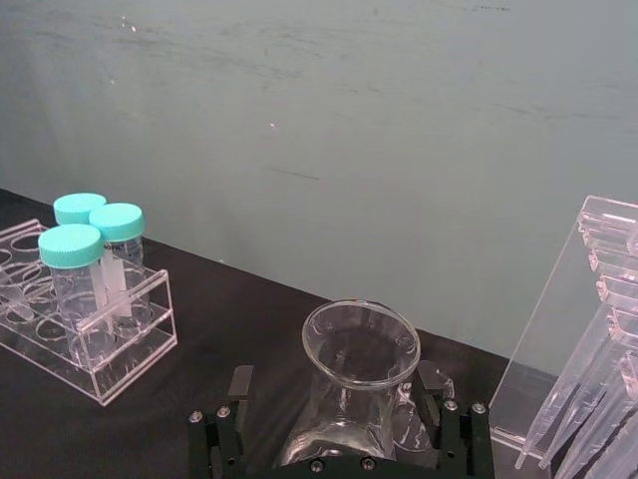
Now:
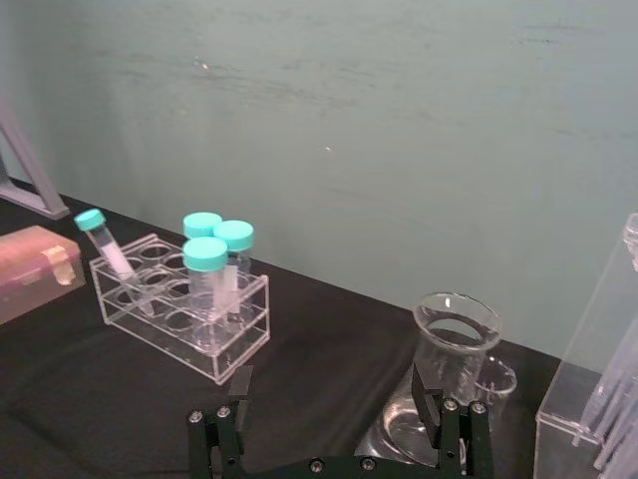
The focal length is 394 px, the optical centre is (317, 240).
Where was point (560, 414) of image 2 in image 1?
[504, 427]
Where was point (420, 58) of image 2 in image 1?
[368, 25]
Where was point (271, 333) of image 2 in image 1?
[179, 337]
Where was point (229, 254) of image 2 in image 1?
[108, 246]
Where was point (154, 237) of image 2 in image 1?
[35, 223]
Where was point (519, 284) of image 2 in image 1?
[471, 272]
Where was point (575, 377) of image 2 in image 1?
[521, 387]
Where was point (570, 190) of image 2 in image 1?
[523, 173]
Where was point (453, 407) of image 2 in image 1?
on the gripper
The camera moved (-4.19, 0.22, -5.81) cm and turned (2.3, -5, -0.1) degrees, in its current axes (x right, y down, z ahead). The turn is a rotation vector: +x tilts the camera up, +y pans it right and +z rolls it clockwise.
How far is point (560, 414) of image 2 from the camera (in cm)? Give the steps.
Same point in image 1: (504, 427)
Lens distortion: small
Corrected for the turn = (504, 427) rotated by (-2.3, 5, 0.1) degrees = (552, 457)
Parallax in y = 457 − 414 = 43 px
Pixels from centre = 457 − 240 = 217 px
Depth = (focal length × move down − pixels from centre × move ahead) / parallax = (394 × 0.22 − 217 × (-5.81)) / 43 = (86.68 − (-1260.77)) / 43 = 1347.45 / 43 = 31.3 cm
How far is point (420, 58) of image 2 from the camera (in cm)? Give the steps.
Same point in image 1: (368, 25)
Lens distortion: small
Corrected for the turn = (368, 25) rotated by (-2.3, 5, 0.1) degrees = (402, 42)
Parallax in x = 402 − 420 = -18 px
Pixels from centre = 402 − 317 = 85 px
Depth = (focal length × move right − pixels from centre × move ahead) / parallax = (394 × (-4.19) − 85 × (-5.81)) / (-18) = (-1650.86 − (-493.85)) / (-18) = -1157.01 / (-18) = 64.3 cm
